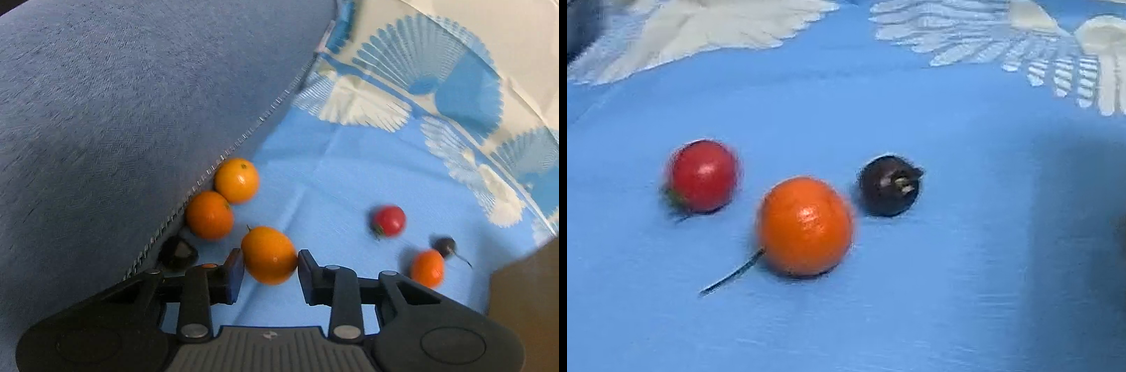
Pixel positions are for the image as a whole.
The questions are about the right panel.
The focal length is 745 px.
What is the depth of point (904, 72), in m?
0.41
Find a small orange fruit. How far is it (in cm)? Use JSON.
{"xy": [806, 226], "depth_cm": 28.3}
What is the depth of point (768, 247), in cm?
28.9
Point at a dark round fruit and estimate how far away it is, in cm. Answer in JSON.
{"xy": [891, 186], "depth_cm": 31.9}
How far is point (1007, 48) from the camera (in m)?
0.45
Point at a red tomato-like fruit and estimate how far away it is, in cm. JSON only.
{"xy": [705, 176], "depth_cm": 31.6}
